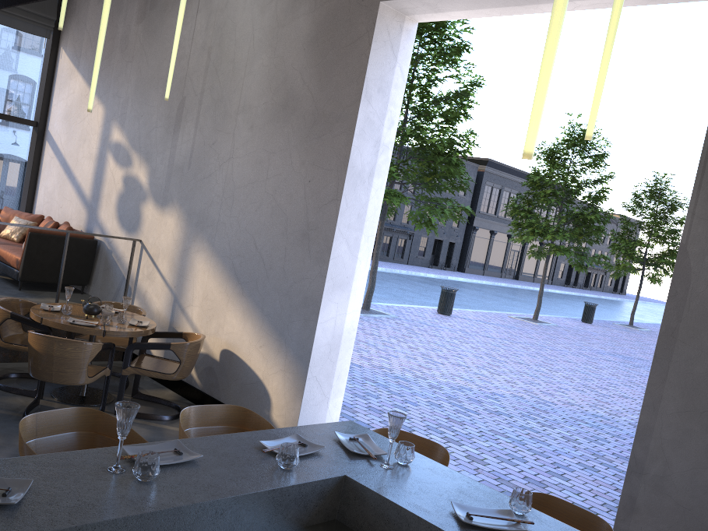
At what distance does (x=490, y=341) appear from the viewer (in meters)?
15.9

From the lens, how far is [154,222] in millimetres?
7575

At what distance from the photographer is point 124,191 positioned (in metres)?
8.09

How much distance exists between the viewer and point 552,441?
823 centimetres

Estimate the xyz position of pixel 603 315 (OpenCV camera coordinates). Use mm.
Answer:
(12203, 2462, 34045)

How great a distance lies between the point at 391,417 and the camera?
281 centimetres

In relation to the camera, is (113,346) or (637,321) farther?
(637,321)

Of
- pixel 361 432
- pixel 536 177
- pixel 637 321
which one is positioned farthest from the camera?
pixel 637 321

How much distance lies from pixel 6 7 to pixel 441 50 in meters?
14.9

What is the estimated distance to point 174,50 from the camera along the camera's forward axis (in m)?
6.58

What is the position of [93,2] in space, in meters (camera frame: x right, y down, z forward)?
(-3.43, -3.46, 9.07)

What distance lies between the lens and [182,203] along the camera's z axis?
23.7 feet

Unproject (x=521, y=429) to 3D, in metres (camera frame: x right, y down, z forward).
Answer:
(2.06, 2.02, 8.52)

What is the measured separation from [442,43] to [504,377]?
759 centimetres

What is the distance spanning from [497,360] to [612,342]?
9.30 m

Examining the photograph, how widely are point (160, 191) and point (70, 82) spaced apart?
3.02 m

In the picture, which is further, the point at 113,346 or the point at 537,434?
the point at 537,434

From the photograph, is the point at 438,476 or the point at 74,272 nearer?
the point at 438,476

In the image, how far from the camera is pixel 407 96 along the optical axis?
15.5 m

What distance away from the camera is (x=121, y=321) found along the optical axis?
6.17 m

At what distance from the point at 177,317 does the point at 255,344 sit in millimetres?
1289

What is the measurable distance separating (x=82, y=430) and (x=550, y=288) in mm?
49751

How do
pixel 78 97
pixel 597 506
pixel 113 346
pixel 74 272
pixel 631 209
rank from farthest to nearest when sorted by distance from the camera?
pixel 631 209 → pixel 78 97 → pixel 74 272 → pixel 597 506 → pixel 113 346
